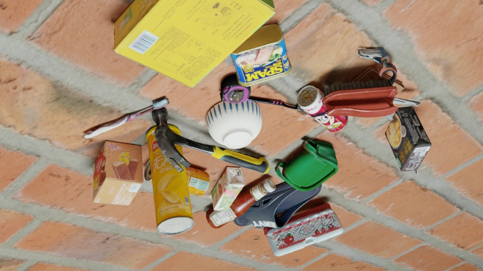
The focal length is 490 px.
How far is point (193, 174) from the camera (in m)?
1.08
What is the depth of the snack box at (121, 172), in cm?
101.6
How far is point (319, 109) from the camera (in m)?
1.01
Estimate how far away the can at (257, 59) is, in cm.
86.9
